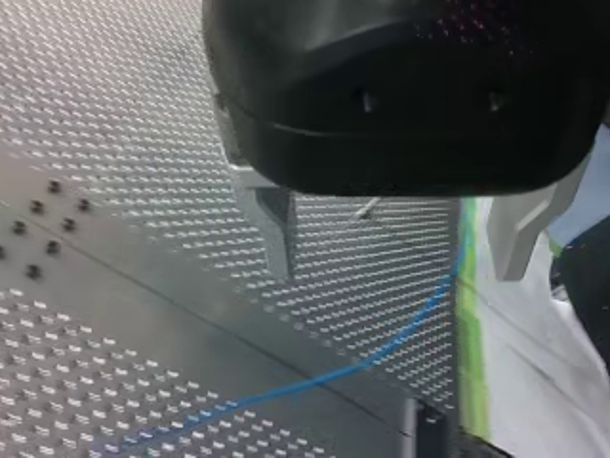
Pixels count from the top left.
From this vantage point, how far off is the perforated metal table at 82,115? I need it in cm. Estimated at 62.5 cm.
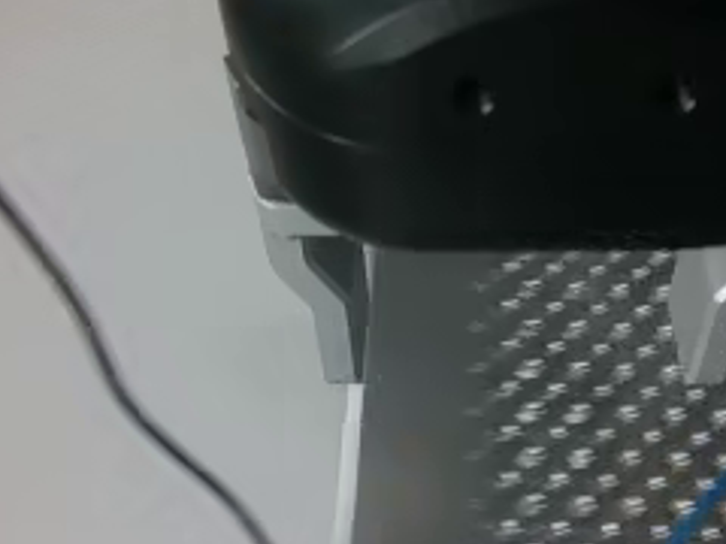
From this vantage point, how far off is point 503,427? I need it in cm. Estimated at 37.7 cm.
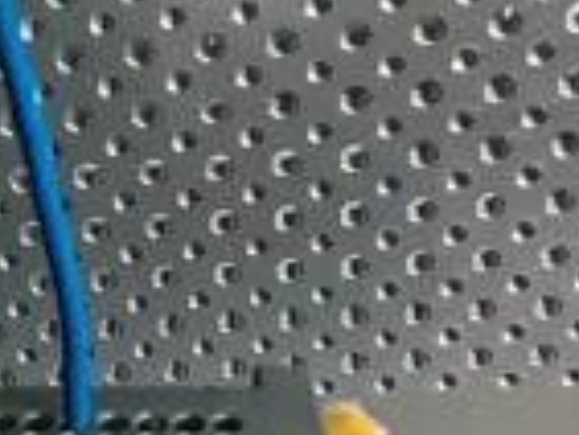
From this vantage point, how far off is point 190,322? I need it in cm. Estimated at 40.1 cm.
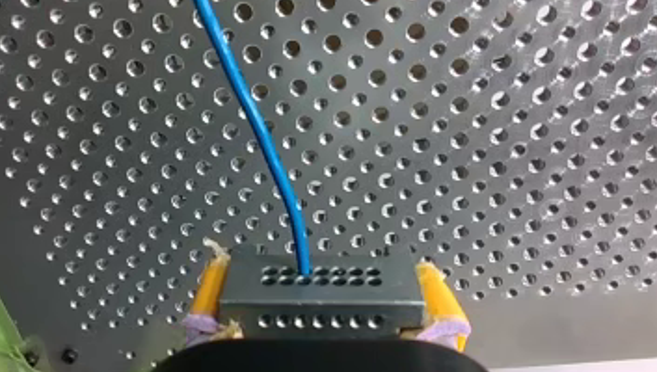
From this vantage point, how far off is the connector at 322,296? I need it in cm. Estimated at 11.3 cm.
